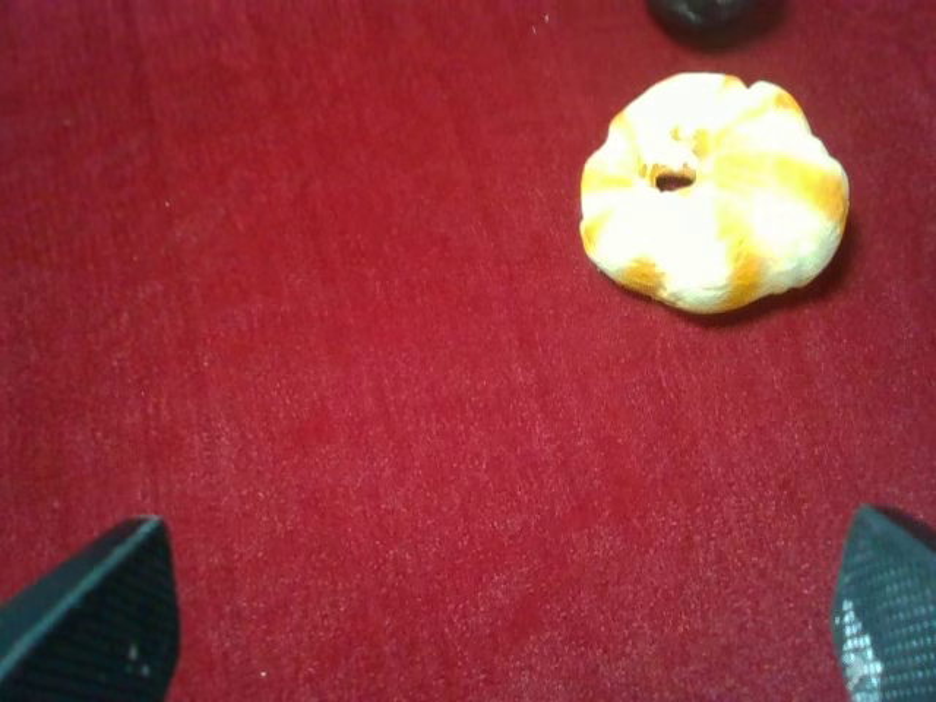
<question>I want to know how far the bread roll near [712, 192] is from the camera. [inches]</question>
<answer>The camera is 13.9 in from the bread roll near [712, 192].</answer>
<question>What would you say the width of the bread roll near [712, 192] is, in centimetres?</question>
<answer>Around 10.6 cm across.</answer>
